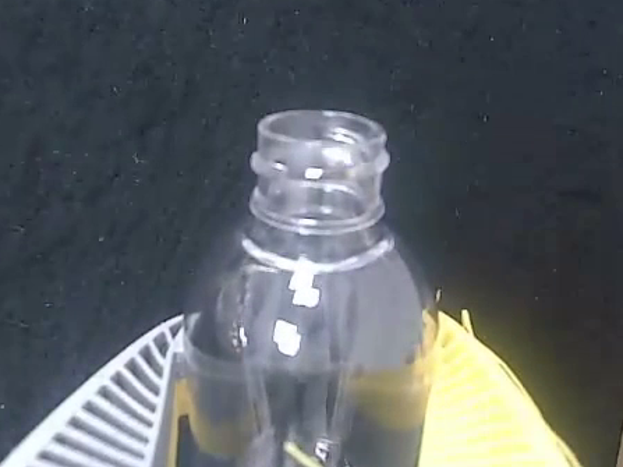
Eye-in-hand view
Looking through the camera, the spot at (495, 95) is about 8.4 inches away.
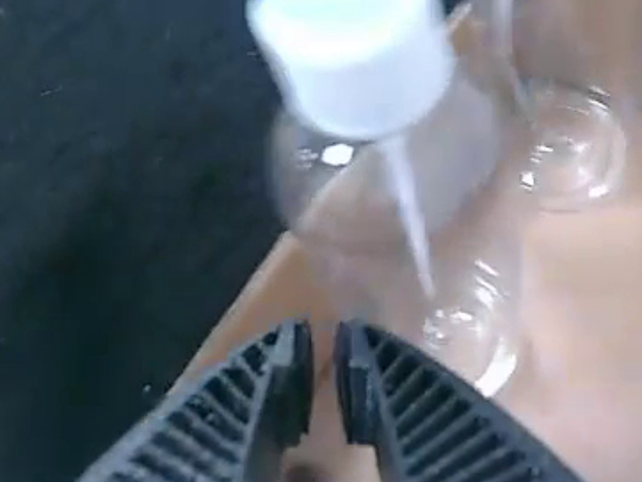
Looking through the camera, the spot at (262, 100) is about 10.5 inches away.
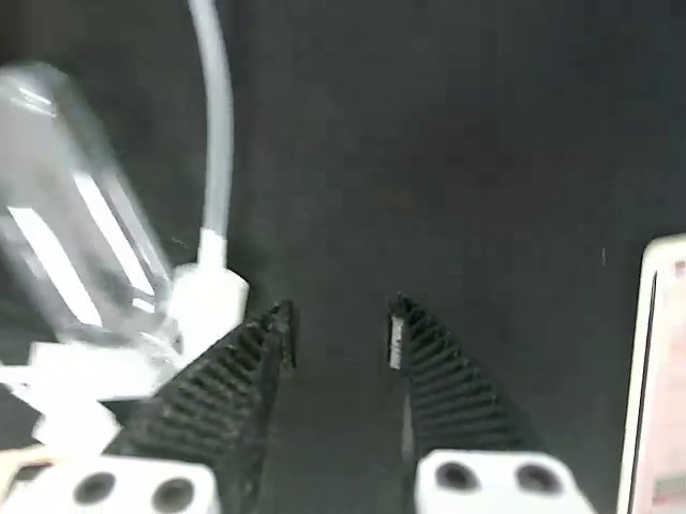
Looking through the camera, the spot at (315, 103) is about 7.5 inches away.
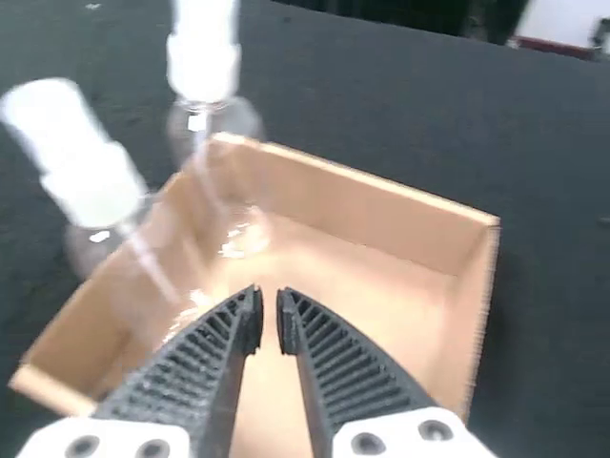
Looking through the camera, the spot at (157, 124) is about 13.3 inches away.
